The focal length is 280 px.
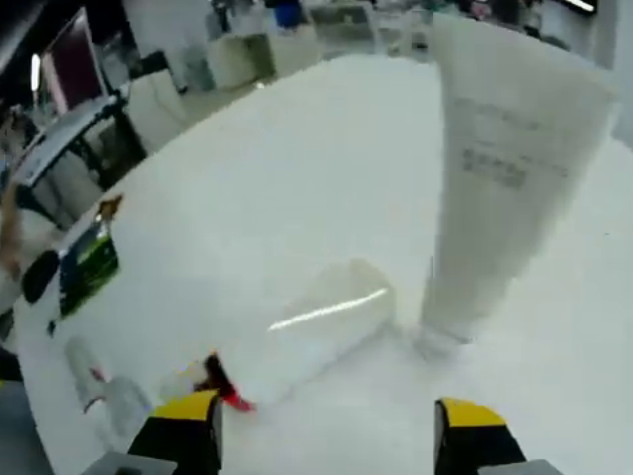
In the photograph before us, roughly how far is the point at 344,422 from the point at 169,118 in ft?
7.15

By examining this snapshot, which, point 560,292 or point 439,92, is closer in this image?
point 560,292

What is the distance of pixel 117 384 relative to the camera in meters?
0.15

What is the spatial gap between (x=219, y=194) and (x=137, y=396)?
0.806 ft

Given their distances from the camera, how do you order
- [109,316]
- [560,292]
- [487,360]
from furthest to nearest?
1. [109,316]
2. [560,292]
3. [487,360]

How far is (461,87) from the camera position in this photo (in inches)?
2.79

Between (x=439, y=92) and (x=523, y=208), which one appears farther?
(x=439, y=92)

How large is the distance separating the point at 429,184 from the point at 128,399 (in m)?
0.35

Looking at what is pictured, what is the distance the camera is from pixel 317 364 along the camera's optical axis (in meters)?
0.18

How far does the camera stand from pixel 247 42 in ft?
9.04

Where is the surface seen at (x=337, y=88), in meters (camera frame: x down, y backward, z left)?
(-0.322, -0.549, -0.044)

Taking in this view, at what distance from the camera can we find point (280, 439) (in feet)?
0.49

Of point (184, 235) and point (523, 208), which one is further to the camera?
point (184, 235)

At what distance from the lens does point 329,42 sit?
1.51 meters

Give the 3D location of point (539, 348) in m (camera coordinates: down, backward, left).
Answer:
(0.082, -0.160, -0.177)

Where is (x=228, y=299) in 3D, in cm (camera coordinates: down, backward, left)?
(5.1, -22.8, 7.5)

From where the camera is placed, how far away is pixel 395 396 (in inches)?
6.31

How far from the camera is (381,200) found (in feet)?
0.94

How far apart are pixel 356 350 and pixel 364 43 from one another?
5.910 ft

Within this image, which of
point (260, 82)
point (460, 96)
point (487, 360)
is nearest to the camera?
point (460, 96)

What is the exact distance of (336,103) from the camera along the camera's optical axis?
1.594 feet

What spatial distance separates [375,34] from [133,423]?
73.53 inches

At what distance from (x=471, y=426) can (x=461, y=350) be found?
110 mm
